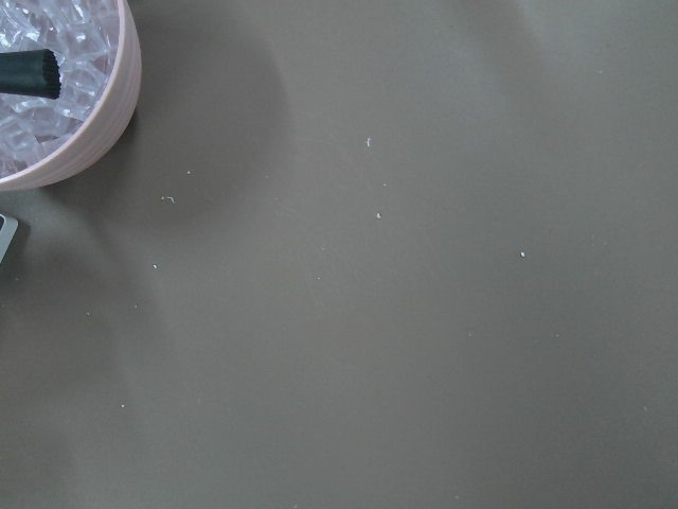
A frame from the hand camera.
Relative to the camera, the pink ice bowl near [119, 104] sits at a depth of 328 mm.
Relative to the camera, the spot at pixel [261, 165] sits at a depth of 394 mm.
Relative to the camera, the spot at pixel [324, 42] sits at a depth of 401 mm.
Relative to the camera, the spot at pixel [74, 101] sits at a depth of 360 mm.
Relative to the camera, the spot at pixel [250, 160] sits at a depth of 395 mm.
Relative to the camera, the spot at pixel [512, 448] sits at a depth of 363 mm.
